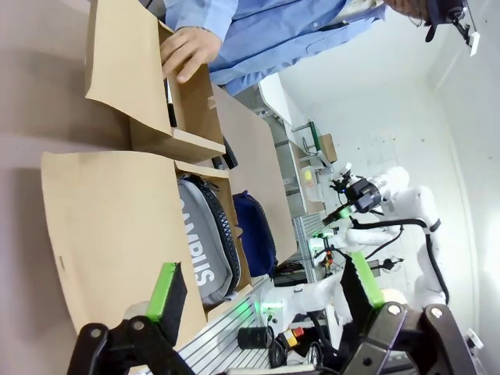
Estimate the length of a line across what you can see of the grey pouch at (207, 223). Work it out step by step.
True span ≈ 20.3 cm
Opposite edges: (198, 178), (223, 299)
Span in the image = √((223 - 198)² + (299 - 178)²) = 124 px
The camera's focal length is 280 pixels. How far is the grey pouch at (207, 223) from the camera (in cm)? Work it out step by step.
Distance = focal length × true span / span in the image = 280 × 20.3 / 124 = 45.8 cm
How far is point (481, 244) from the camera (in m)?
2.407
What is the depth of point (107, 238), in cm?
26.8
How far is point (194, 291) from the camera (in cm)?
36.4
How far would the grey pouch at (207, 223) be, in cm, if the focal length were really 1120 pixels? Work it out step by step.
Distance = focal length × true span / span in the image = 1120 × 20.3 / 124 = 183.4 cm
